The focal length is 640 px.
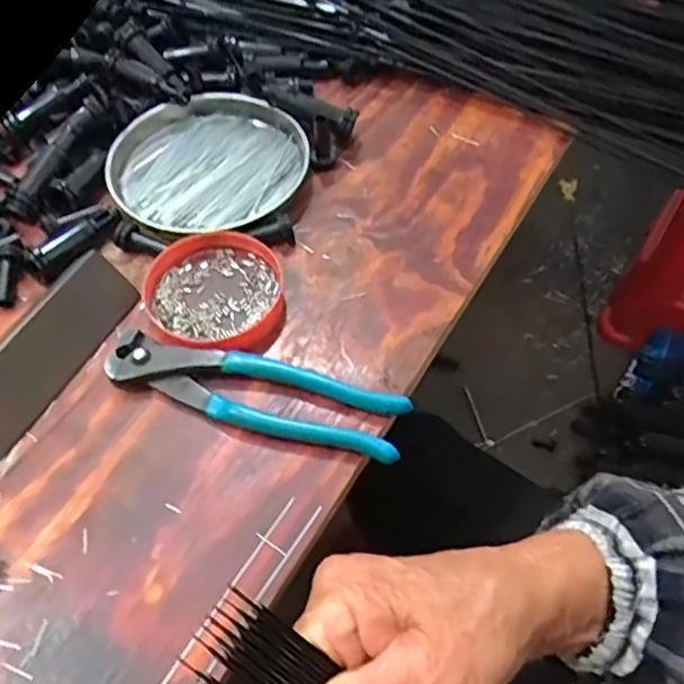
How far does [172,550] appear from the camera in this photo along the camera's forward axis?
0.304 m

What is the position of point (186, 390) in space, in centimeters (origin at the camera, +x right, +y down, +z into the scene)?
(-8.5, 2.7, 34.9)

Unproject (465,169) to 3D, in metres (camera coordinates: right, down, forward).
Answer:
(0.091, -0.127, 0.470)

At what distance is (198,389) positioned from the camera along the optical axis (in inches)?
13.75

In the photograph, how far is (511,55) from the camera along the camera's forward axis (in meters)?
0.529

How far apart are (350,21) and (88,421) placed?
379 mm

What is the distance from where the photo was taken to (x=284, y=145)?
0.467 metres

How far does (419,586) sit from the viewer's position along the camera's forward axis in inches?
9.33

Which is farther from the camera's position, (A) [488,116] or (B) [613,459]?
(B) [613,459]

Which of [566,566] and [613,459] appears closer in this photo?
[566,566]

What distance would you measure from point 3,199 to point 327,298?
22.6 cm

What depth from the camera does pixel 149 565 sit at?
0.301m

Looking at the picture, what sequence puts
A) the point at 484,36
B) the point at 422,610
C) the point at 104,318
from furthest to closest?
the point at 484,36
the point at 104,318
the point at 422,610

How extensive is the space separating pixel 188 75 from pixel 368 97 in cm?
14.1

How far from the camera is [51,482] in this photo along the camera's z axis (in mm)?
326

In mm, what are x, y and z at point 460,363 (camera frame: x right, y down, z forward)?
(232, 43, 1251)

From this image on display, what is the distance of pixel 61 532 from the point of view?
1.022 ft

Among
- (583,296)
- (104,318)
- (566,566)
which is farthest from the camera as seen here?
(583,296)

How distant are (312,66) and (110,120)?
0.553 feet

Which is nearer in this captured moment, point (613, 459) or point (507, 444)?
point (613, 459)

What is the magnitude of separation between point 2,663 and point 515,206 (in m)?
0.392

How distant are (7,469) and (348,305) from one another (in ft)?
0.680

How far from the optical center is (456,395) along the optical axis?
125.6 centimetres
